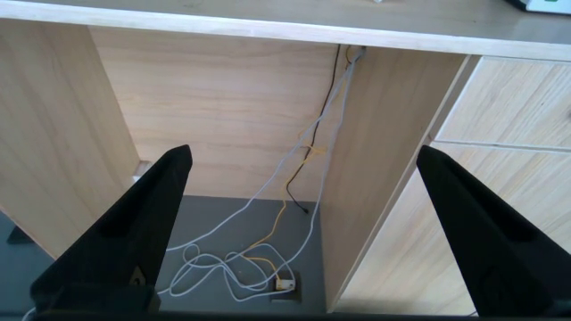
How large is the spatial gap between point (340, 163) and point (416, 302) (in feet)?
1.506

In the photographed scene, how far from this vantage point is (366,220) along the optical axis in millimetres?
695

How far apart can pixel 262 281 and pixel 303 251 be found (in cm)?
19.7

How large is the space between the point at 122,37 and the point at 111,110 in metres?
0.241

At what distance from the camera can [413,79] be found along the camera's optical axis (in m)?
0.498

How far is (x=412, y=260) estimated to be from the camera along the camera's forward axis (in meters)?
0.697

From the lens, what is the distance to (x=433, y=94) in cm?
43.1

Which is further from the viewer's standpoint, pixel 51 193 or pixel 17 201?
pixel 51 193

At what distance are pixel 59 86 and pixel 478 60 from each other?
0.885m

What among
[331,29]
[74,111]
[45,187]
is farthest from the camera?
[74,111]

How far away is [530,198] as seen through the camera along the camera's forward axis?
1.705 feet

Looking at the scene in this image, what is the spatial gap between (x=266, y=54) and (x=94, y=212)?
697mm

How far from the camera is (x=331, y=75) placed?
905mm

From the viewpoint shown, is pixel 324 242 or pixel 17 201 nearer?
pixel 17 201

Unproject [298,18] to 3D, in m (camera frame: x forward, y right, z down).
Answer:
(0.325, 0.011, -0.160)

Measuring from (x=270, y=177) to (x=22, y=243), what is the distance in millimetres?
938

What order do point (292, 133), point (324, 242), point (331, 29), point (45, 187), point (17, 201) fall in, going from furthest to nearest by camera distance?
1. point (324, 242)
2. point (292, 133)
3. point (45, 187)
4. point (17, 201)
5. point (331, 29)

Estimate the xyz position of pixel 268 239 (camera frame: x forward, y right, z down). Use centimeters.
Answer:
(122.0, -7.9, 28.6)

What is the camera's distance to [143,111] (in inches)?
40.35

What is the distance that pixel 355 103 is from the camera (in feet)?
2.741

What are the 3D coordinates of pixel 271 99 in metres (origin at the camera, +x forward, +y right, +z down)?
(0.976, -0.052, -0.219)

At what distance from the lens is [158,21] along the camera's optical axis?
1.028 feet

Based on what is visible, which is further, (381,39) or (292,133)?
(292,133)
